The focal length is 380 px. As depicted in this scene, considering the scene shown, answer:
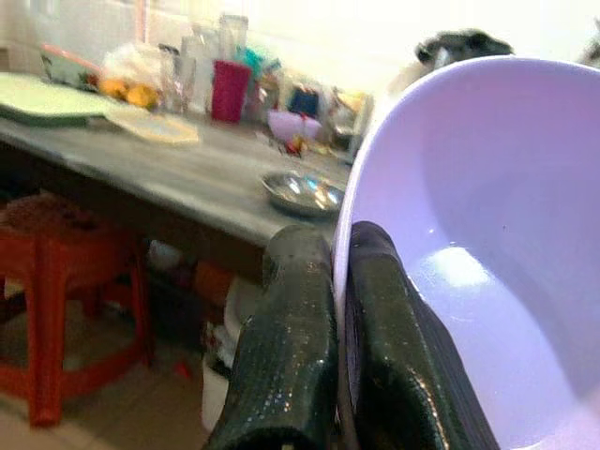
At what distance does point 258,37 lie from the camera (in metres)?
1.074

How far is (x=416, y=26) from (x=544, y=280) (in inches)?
37.66

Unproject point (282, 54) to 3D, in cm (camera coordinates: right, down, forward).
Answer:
(-4.4, -46.2, 106.1)

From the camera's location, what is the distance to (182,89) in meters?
0.880

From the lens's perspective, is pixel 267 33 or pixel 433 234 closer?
pixel 433 234

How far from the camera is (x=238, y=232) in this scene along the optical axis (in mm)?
443

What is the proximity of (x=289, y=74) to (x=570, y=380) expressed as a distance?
1.044 m

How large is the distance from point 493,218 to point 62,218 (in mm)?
946

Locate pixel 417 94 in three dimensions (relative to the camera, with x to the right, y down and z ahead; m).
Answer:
(0.030, -0.032, 0.096)

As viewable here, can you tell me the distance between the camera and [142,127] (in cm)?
71.9

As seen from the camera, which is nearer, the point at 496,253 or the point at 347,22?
the point at 496,253

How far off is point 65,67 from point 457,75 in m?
1.004

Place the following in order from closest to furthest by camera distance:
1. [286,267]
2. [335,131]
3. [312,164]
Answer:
[286,267]
[312,164]
[335,131]

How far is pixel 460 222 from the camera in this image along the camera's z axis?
133 mm

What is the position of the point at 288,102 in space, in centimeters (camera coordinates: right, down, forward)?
(-2.8, -33.0, 106.7)

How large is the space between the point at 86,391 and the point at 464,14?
4.112 ft

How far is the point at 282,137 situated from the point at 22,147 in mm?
534

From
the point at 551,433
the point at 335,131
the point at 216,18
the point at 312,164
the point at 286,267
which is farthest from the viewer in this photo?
the point at 216,18

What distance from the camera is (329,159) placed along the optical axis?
2.907 ft

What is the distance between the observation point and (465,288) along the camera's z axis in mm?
129

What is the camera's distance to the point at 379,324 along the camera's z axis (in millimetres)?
61

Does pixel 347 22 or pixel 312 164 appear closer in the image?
pixel 312 164

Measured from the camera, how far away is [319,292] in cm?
6.5
